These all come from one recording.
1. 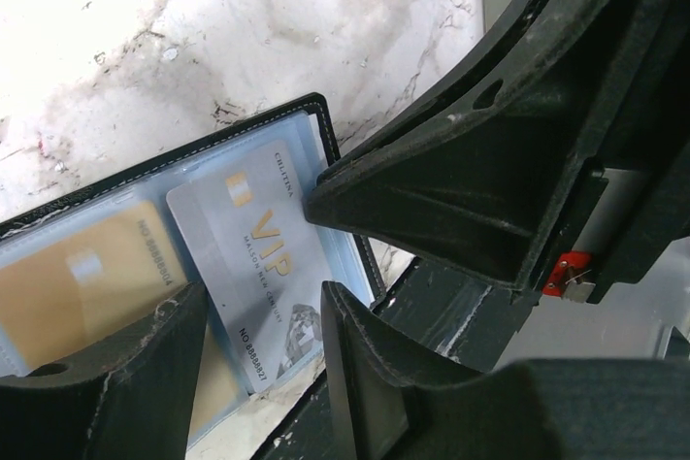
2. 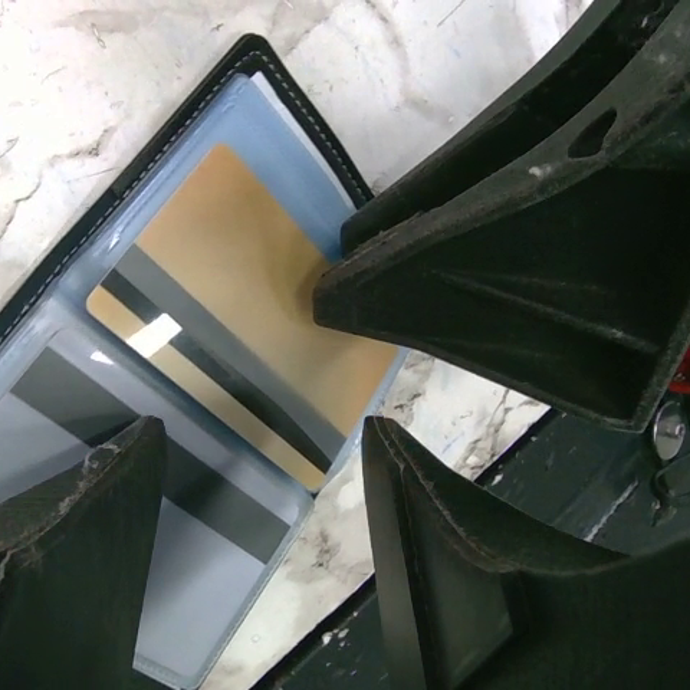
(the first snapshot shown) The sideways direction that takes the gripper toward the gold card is left.
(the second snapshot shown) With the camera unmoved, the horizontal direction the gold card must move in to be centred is right.
